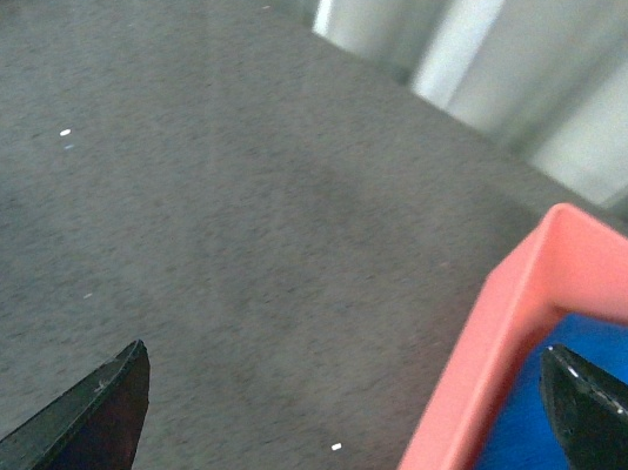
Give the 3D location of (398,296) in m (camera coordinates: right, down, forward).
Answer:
(0.073, 0.054, 0.409)

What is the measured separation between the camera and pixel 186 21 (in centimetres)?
52.9

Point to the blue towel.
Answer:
(534, 445)

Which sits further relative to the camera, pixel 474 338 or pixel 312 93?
pixel 312 93

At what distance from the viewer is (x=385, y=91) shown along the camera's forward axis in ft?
1.760

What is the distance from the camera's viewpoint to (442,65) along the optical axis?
1.653 ft

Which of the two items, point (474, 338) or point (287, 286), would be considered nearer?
point (474, 338)

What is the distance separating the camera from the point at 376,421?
1.159 ft

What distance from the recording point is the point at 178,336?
0.356 m

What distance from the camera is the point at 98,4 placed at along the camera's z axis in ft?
1.699

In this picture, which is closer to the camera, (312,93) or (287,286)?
(287,286)

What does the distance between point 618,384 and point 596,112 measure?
453 mm

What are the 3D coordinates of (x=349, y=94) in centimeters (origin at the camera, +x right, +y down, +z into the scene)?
(3.9, -15.4, 52.2)

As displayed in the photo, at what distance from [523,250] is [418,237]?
102 millimetres

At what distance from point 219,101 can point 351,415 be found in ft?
1.073

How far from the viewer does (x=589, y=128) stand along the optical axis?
0.468 meters

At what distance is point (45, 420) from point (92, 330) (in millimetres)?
306

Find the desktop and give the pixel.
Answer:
(182, 234)

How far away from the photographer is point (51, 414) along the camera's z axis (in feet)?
0.237
